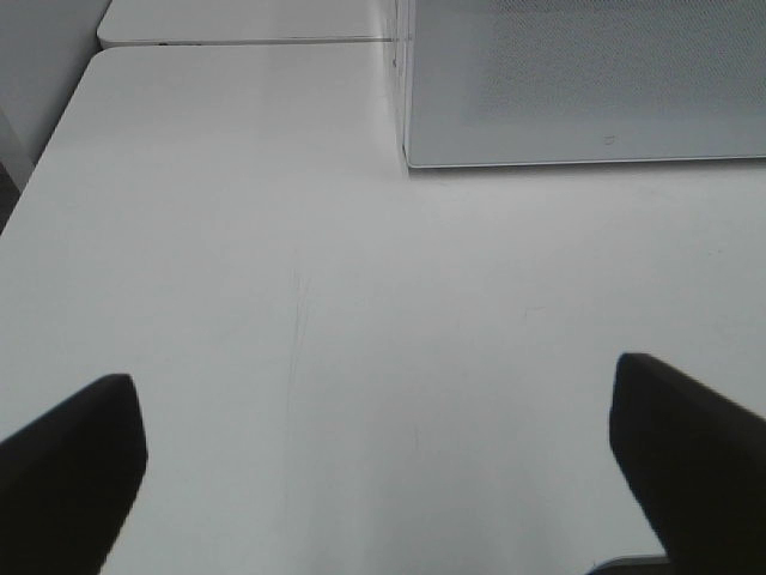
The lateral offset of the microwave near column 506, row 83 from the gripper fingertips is 0.11 meters to the right.
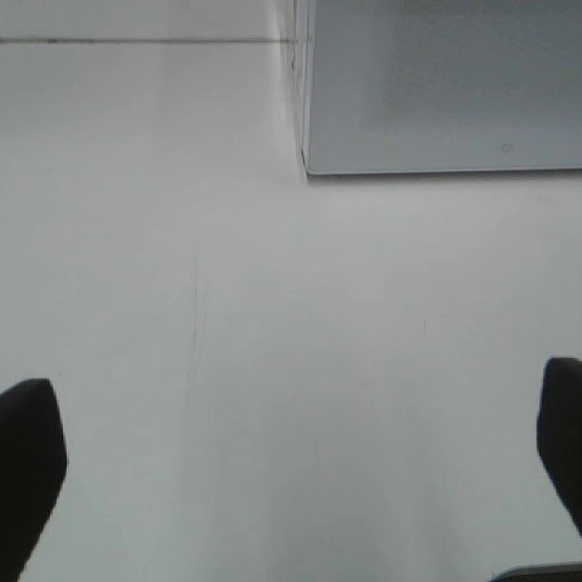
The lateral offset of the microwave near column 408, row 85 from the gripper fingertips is 0.09 meters to the right.
